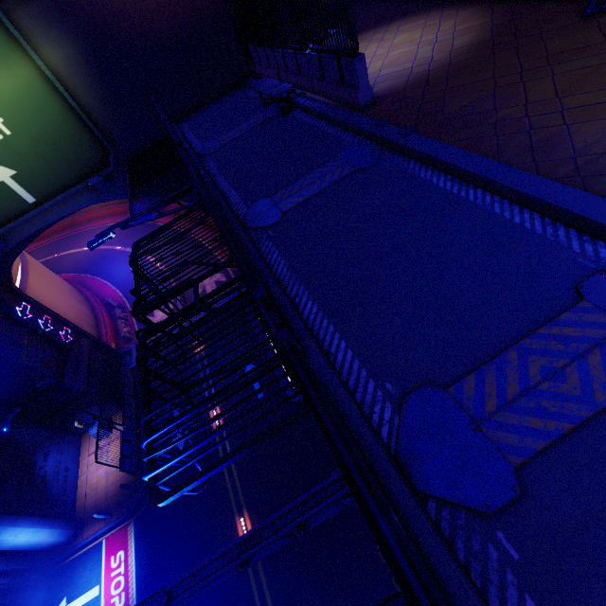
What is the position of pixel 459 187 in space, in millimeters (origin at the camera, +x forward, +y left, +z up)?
(4645, -2402, 1778)

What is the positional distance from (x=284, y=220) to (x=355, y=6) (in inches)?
615

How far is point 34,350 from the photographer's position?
1770 cm

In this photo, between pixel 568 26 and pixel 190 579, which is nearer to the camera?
pixel 190 579

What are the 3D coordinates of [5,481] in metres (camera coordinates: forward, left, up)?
(15.42, 15.16, -9.08)

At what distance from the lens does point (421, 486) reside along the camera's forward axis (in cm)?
255

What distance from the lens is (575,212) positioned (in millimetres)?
3525

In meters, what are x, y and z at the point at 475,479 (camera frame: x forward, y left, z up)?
(2.46, -1.40, -1.43)

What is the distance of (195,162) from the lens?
8.71 meters

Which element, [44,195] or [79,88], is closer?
[79,88]

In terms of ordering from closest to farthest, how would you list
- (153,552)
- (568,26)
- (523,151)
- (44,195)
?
1. (523,151)
2. (568,26)
3. (44,195)
4. (153,552)

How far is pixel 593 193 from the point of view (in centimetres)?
364

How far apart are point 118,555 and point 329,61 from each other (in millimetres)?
23051

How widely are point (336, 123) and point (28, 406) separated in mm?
22922

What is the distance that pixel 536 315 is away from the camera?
10.2 ft

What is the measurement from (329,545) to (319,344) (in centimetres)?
1360

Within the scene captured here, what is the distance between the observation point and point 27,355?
17.1 metres

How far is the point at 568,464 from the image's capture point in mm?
2350

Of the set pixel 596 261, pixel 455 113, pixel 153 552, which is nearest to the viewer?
pixel 596 261

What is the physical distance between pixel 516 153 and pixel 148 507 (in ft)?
70.8

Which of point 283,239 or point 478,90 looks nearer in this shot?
point 283,239

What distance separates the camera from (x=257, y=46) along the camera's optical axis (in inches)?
436

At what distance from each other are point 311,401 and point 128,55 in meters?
14.7
